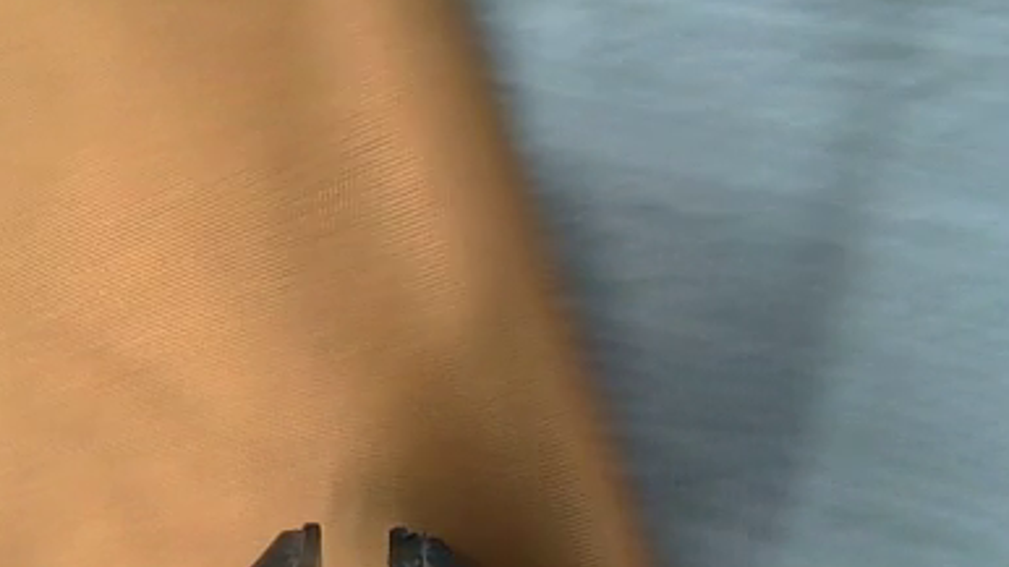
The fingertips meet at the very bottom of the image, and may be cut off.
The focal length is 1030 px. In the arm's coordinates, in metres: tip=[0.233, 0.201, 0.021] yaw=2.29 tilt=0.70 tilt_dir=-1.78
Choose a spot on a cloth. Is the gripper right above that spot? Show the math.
Cloth: at (37, 223)
Where the gripper would land: (387, 534)
Offset right in the image ≈ -0.064 m
Offset up in the image ≈ 0.044 m
Image right, in the arm's axes = (cos(yaw), sin(yaw)) = (cos(2.29), sin(2.29)) = (-0.659, 0.752)
Image up, in the arm's axes = (-sin(yaw), cos(yaw)) = (-0.752, -0.659)
Move = offset right · image right + offset up · image up = -0.064 · (-0.659, 0.752) + 0.044 · (-0.752, -0.659) = (0.009, -0.077) m
New position = tip + move = (0.233, 0.201) + (0.009, -0.077) = (0.242, 0.124) m
Distance to move = √(0.009² + (-0.077)²) = 0.078 m
Lined up (within 0.02 m)? 0.078 ≥ 0.02, so no
